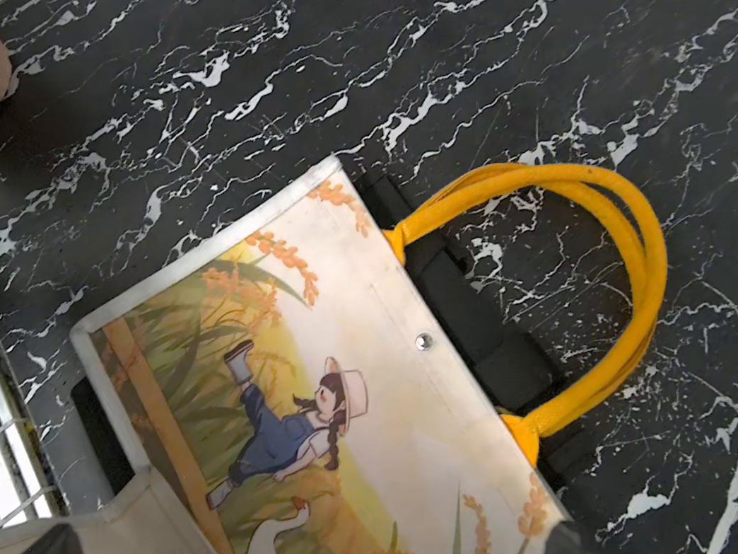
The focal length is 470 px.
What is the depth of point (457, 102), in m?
0.418
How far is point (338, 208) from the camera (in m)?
0.371
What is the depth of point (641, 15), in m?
0.414
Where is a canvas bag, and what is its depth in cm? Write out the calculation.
Location: (285, 384)
Edge pixels: (206, 536), (662, 237)
Size in pixels = √((662 − 206)² + (536 − 237)²) = 545 px
Actual size ≈ 37.7 cm
Depth = focal length × actual size ÷ size in pixels = 470 × 37.7 ÷ 545 = 32.5 cm
